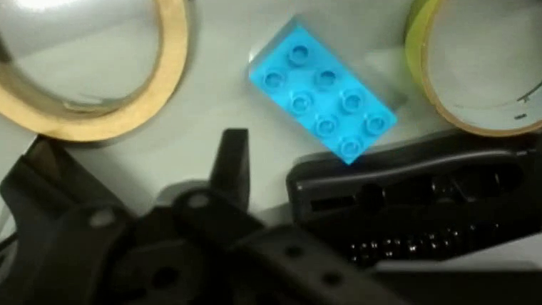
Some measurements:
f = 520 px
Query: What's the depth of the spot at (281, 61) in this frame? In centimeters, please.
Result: I'd estimate 23.8 centimeters.
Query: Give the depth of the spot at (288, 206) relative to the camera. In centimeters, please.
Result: About 28.7 centimeters.
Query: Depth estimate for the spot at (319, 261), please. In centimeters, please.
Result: Maybe 8.8 centimeters.
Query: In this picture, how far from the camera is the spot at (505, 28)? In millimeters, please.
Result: Depth: 252 millimeters.
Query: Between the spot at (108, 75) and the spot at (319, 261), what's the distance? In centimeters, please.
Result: It's about 21.0 centimeters.
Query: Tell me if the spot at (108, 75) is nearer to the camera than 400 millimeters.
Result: Yep
